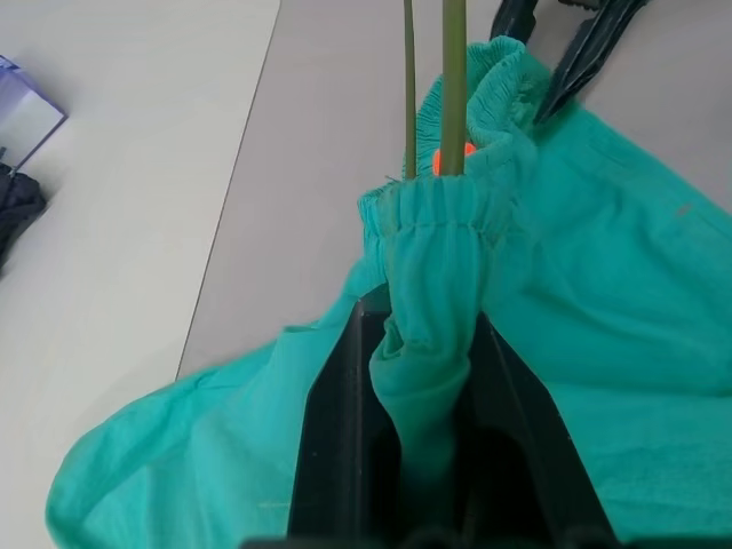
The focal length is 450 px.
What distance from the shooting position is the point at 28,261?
0.37m

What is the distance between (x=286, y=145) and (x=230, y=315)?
13.0 cm

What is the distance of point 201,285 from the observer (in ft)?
1.02

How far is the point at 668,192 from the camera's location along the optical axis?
0.23 m

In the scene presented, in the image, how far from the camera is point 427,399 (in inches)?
2.29

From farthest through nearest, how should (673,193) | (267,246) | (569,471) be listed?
(267,246) → (673,193) → (569,471)

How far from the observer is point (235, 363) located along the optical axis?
273 millimetres

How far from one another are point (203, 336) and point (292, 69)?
219 millimetres

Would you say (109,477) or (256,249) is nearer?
(109,477)

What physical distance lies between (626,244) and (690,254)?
0.091ft

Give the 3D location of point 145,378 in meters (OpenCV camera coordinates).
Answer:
(-0.144, 0.067, 0.296)

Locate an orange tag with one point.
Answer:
(470, 150)

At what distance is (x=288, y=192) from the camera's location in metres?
0.32

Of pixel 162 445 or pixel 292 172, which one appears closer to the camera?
pixel 162 445

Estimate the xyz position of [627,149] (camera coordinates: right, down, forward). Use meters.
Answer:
(0.146, -0.071, 0.247)

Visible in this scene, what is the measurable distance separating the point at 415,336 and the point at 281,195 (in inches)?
10.71

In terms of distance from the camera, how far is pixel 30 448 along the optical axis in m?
0.30

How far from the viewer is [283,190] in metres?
0.32
